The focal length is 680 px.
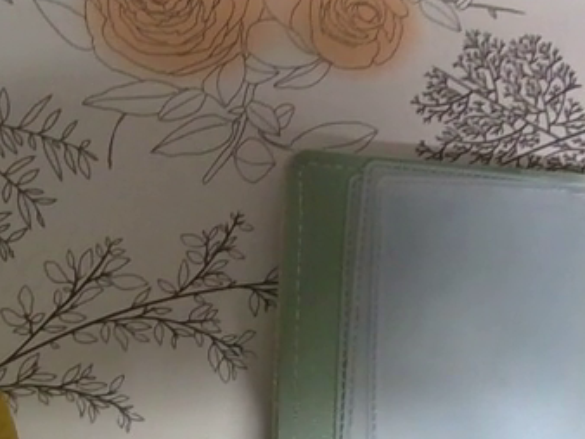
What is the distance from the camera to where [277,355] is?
0.488ft

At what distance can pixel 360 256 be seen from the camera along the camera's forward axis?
153 mm

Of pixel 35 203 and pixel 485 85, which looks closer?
pixel 35 203

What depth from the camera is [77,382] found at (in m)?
0.14

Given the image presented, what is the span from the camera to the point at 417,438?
0.15 metres

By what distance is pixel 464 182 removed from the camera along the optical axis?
0.519 ft

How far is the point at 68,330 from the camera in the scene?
14.1 cm

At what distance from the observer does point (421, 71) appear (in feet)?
0.52

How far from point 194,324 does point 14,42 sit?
0.07 m

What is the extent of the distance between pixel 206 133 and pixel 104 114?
0.02m

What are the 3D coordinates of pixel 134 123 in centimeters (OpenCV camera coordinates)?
(-3.4, -2.1, 14.6)

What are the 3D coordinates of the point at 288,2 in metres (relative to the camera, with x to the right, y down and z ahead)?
(-0.001, -0.050, 0.153)

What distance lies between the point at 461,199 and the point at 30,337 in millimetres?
98

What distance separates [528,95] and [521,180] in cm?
2.2

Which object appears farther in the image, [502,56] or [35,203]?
[502,56]

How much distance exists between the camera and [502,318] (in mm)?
159

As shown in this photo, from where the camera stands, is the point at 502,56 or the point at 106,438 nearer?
the point at 106,438

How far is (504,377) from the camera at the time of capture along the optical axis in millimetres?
158

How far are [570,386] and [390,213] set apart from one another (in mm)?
61

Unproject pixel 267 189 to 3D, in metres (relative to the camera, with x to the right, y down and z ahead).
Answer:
(-0.005, -0.007, 0.150)
